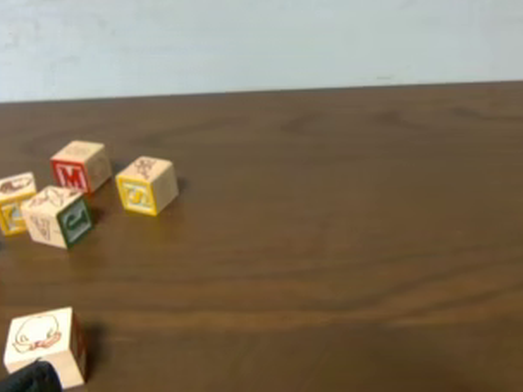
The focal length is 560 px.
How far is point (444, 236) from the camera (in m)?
0.385
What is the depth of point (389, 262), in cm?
36.4
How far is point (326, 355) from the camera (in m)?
0.301
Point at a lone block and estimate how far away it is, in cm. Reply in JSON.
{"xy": [45, 343], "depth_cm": 27.3}
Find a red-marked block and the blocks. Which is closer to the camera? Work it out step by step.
Red-marked block: pixel (81, 167), depth ≈ 42.2 cm
Blocks: pixel (57, 217), depth ≈ 36.6 cm
Compare the depths: 36.6 < 42.2
Closer to the camera: blocks
